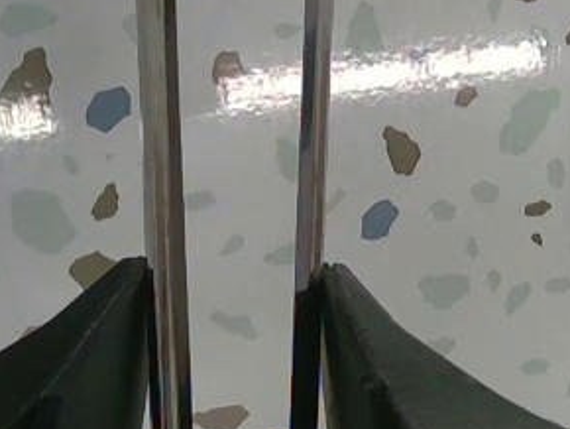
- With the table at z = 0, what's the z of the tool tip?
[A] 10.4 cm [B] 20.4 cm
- [A]
